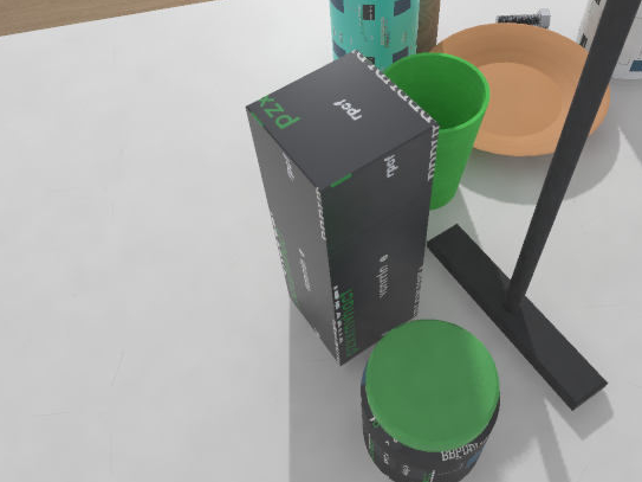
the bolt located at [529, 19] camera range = 64.3 centimeters.
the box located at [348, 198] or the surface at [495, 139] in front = The box located at [348, 198].
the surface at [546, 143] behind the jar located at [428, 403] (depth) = 19.7 centimeters.
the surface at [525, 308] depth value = 47.5 centimeters.
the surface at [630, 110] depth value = 58.6 centimeters.
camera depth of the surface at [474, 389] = 35.9 centimeters.
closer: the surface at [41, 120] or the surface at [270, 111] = The surface at [270, 111].
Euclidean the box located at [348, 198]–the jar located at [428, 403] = 12.4 centimeters.
